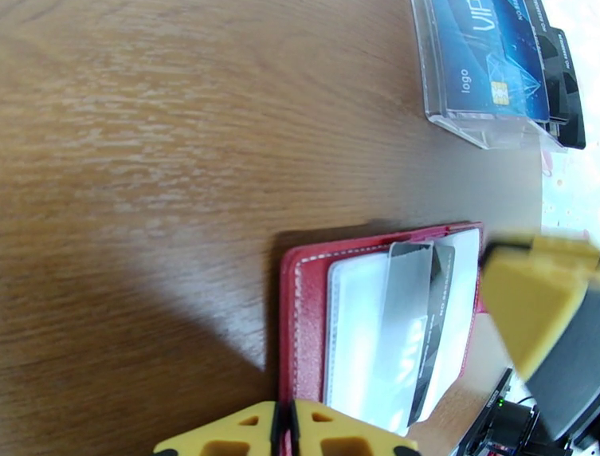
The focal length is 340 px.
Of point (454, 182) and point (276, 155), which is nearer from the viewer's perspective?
point (276, 155)

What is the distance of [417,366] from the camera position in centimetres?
12.5

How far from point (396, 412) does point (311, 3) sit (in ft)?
0.501

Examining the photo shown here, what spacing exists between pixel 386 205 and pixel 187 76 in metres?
0.077

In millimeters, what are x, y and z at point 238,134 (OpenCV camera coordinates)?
(-14, -21, 74)

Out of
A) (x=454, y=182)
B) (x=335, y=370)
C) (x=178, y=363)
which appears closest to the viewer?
(x=178, y=363)

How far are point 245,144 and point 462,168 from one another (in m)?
0.130

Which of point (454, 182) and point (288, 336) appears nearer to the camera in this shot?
point (288, 336)

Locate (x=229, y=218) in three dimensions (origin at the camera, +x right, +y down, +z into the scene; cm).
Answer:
(-1.6, -0.2, 7.5)

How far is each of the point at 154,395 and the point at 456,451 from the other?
36.2 centimetres

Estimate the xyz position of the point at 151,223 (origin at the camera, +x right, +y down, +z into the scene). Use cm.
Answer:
(-3.0, -0.1, 6.3)

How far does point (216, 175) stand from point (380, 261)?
59 millimetres

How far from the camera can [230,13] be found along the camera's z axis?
6.8cm

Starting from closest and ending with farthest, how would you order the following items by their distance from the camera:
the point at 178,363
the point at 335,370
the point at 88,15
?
the point at 88,15
the point at 178,363
the point at 335,370

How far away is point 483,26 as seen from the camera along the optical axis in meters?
0.114

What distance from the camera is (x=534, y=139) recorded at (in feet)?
0.464

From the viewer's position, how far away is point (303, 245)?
0.090m

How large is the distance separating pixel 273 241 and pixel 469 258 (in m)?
0.124

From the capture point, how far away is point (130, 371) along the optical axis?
0.198ft

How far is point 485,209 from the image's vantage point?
7.61 inches

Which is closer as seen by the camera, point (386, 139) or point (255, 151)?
point (255, 151)

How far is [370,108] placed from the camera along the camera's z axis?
0.344 ft

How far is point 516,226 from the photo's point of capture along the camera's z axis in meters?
0.277
